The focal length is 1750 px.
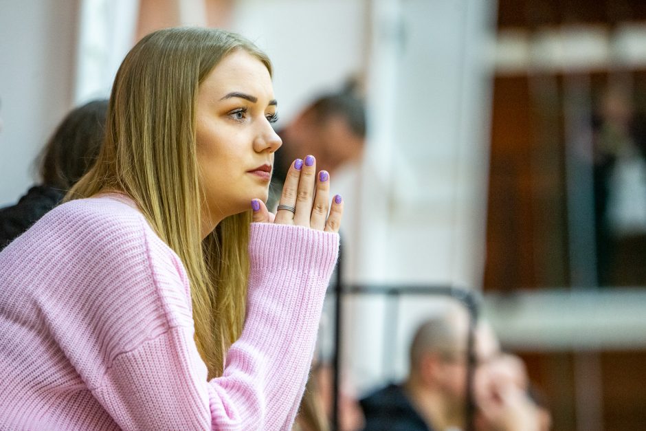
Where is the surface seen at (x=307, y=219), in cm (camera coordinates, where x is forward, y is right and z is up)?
(262, -2, -1)

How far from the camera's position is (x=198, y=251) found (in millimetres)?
2639

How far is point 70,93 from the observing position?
5.08 metres

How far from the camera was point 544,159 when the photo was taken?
1518cm

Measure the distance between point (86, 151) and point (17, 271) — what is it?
1.33 m

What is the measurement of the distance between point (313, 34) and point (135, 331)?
8625 mm

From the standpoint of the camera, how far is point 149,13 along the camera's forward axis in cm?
689

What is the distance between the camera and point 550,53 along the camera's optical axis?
16.0 metres

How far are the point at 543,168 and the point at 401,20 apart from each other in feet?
9.78

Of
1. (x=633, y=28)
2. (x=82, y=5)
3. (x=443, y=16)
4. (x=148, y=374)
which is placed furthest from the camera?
(x=633, y=28)

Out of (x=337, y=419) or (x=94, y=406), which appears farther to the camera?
(x=337, y=419)

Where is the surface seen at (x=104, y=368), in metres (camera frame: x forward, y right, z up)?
(2.27, -0.28, -0.20)

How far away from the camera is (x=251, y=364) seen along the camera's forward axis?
2.34 m

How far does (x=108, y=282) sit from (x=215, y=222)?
1.61ft

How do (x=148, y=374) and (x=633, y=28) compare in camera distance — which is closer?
(x=148, y=374)

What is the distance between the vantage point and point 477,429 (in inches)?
274

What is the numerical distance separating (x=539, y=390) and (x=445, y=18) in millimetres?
3312

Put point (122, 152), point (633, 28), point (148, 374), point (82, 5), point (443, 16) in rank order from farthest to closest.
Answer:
point (633, 28) → point (443, 16) → point (82, 5) → point (122, 152) → point (148, 374)

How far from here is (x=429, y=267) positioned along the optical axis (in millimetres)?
12734

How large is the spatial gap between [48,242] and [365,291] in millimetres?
3871

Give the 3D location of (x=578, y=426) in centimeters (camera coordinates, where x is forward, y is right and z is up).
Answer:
(1420, 208, -171)

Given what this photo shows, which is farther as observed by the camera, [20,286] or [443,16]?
[443,16]

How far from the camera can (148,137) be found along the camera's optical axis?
103 inches
